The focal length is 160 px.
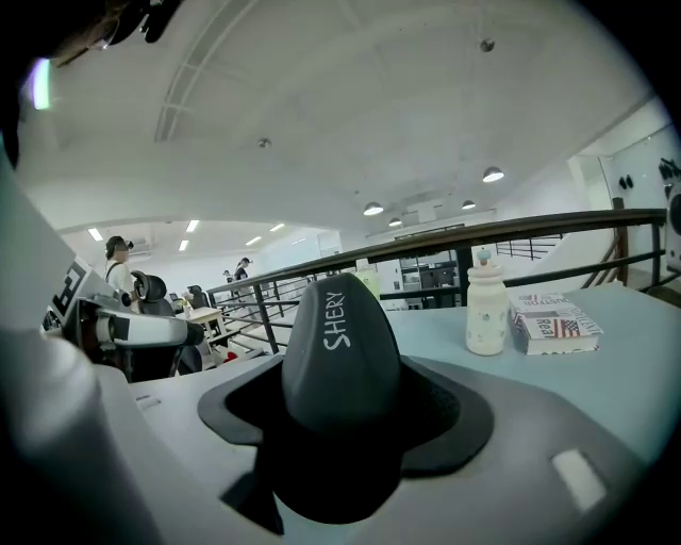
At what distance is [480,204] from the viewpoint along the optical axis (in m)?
4.78

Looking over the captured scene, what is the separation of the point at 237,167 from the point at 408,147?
3.80 metres

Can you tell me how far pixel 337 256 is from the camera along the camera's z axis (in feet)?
2.61

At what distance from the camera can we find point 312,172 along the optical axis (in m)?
3.66

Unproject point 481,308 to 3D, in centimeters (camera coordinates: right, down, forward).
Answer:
(25.2, 5.5, 23.1)

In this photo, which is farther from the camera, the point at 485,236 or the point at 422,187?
the point at 422,187

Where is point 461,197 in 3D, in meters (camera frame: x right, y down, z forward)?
(4.602, -3.040, 4.920)

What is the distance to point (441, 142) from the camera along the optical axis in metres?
2.82

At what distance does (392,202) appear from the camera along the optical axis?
603.0 centimetres

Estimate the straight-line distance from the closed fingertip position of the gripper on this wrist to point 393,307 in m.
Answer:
8.59

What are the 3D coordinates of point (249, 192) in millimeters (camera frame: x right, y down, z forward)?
(-1788, -1676, 2710)

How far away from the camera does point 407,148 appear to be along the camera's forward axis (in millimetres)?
3160

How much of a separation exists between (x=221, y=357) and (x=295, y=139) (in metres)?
3.65

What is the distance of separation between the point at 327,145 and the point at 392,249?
3.52 m

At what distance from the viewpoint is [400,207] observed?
6.14 meters

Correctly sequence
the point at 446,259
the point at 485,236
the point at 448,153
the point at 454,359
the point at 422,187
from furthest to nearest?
the point at 446,259 → the point at 422,187 → the point at 448,153 → the point at 485,236 → the point at 454,359

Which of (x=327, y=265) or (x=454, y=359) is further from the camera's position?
(x=327, y=265)

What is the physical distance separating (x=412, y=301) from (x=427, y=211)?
180.96 inches

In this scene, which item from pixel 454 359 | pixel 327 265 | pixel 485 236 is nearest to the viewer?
pixel 454 359

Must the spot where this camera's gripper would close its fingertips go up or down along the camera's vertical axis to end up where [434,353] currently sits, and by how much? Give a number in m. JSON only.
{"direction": "down", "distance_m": 0.111}

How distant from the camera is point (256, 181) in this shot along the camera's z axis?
9.014ft

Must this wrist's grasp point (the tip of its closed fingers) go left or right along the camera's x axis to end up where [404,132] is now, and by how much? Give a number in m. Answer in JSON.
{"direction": "right", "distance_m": 1.411}

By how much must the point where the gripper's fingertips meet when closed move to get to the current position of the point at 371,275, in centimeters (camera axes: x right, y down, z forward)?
(8.5, -5.8, 28.8)

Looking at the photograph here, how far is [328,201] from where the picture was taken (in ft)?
14.92

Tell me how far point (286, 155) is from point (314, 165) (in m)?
0.74

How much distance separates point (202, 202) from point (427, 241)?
3.28m
